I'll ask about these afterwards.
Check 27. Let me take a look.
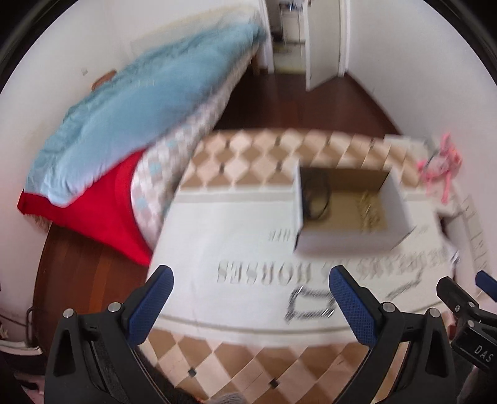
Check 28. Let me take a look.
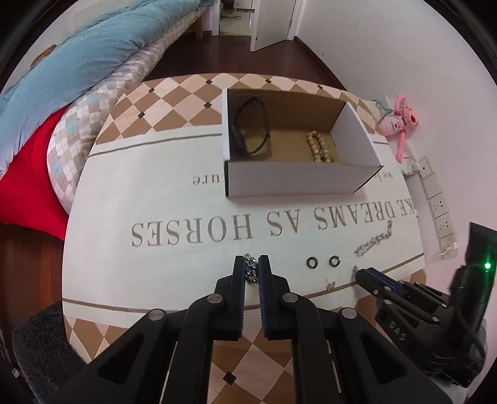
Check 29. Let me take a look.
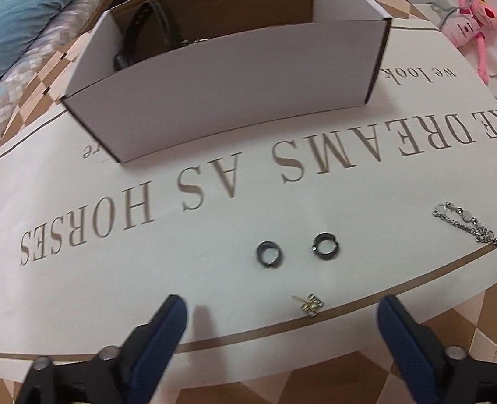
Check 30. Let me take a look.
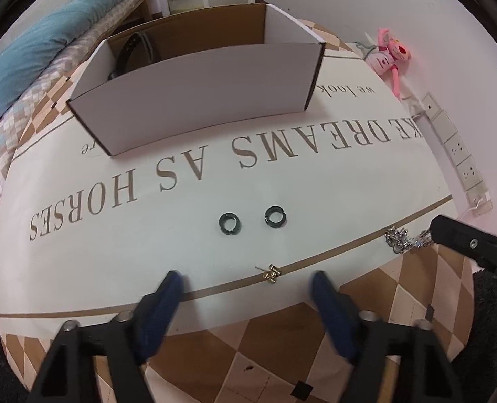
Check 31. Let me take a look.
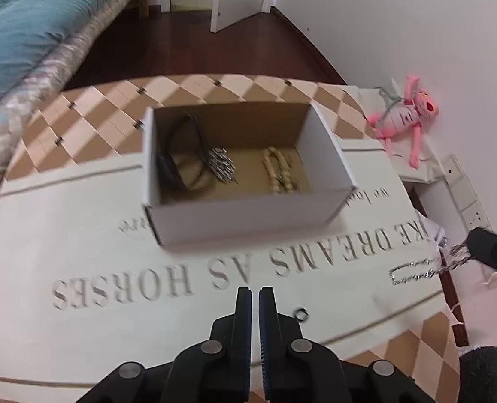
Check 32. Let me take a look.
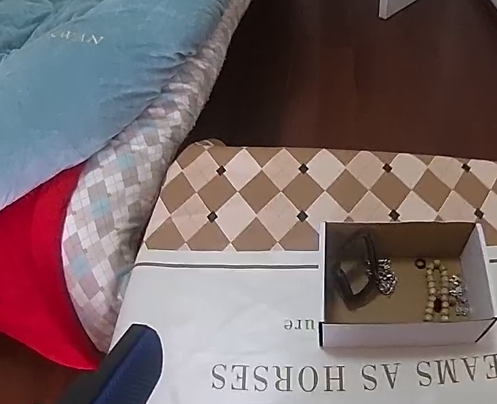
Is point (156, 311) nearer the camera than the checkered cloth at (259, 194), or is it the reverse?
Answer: point (156, 311)
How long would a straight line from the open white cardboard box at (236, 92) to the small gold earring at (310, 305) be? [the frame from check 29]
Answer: about 0.119 meters
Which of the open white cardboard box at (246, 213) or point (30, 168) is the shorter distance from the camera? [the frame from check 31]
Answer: the open white cardboard box at (246, 213)
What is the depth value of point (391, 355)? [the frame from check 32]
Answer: about 0.409 meters
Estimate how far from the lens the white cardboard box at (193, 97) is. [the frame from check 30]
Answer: about 0.131 meters
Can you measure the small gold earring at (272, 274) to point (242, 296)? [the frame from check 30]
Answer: about 0.022 meters
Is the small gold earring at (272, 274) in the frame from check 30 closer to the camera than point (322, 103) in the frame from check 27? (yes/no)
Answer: yes
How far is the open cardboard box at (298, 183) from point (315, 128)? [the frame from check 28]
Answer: about 0.133 meters
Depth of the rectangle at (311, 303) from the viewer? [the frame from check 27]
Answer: about 0.238 meters
